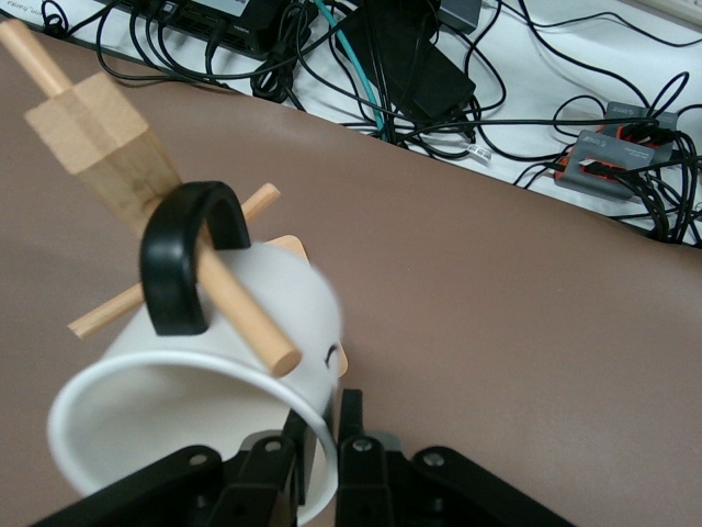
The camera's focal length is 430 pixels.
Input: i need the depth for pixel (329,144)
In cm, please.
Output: The camera is 51.6 cm from pixel (329,144).
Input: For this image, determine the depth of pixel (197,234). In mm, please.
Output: Somewhere near 127 mm.
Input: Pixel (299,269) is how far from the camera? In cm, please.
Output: Estimated at 16.8 cm.
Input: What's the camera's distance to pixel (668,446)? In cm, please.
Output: 45.0 cm.
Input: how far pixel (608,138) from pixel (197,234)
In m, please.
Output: approx 0.542 m
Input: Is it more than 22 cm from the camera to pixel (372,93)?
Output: Yes.
